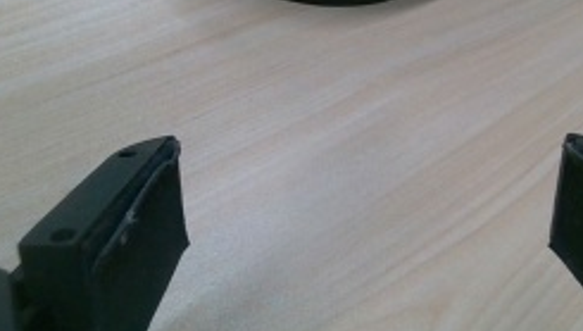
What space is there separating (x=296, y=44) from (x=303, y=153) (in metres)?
0.049

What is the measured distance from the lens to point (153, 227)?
0.287ft

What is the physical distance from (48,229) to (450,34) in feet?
0.632

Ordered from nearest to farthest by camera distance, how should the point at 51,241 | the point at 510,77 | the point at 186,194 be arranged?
the point at 51,241 < the point at 186,194 < the point at 510,77

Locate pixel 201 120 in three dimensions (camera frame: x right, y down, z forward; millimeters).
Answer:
(-30, -15, 173)

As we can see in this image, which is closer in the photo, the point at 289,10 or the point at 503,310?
the point at 503,310

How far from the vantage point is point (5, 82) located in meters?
0.165

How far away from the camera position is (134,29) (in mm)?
186

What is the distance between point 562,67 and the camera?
224 millimetres

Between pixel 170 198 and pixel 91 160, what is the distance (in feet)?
0.247

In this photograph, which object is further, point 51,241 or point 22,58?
point 22,58

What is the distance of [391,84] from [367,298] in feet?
0.278

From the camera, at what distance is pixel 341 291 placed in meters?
0.154

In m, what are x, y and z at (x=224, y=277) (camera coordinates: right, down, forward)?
(-0.019, 0.031, 0.150)

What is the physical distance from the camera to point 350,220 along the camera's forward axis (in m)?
0.166

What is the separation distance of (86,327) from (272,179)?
102mm

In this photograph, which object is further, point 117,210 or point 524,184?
point 524,184

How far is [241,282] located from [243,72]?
0.249ft

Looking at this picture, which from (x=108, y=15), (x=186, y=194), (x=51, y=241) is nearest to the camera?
(x=51, y=241)

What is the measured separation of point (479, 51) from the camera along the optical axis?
218 millimetres

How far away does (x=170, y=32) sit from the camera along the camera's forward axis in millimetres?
189

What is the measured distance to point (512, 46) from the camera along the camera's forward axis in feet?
0.738

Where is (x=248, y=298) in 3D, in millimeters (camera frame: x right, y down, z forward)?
(-12, 37, 148)
